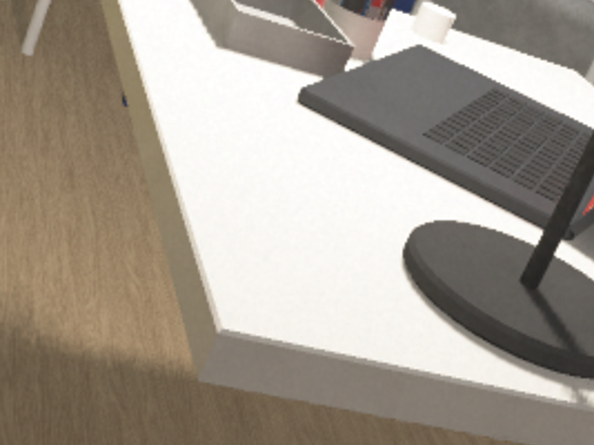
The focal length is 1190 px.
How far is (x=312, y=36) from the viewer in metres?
0.967

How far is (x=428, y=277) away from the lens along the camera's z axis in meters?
0.661

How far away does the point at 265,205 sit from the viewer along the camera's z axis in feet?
2.274

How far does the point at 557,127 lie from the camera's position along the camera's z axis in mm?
1094

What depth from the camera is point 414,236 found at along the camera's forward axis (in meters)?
0.700

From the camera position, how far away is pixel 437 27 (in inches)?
50.27

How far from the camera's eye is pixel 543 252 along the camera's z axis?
0.687 m
